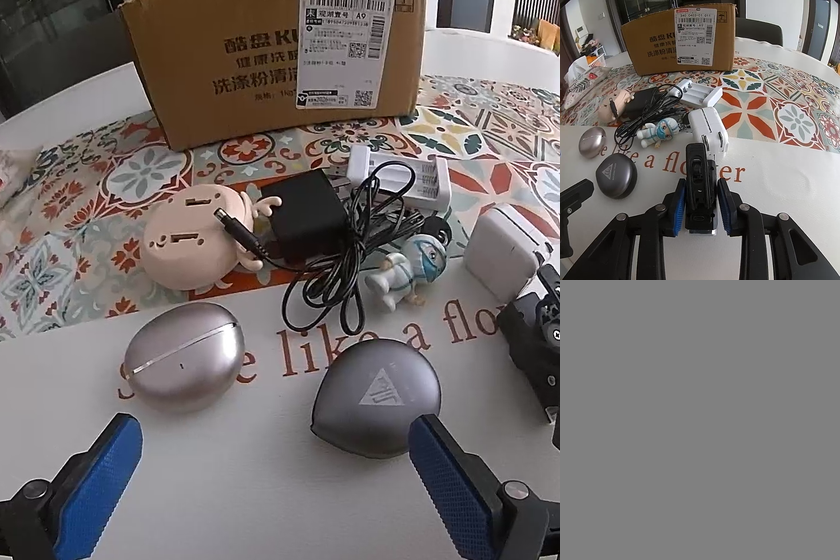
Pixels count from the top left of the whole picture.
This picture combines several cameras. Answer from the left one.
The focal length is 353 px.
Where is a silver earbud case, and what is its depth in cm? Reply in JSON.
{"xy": [184, 355], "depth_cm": 16.0}
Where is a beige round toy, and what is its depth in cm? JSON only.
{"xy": [193, 242], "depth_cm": 18.3}
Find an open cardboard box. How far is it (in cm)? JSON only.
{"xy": [278, 47], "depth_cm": 21.2}
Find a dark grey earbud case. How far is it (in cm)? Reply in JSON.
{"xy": [376, 399], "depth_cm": 13.9}
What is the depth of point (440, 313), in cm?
18.3
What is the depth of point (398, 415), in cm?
13.5
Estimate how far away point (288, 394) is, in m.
0.173
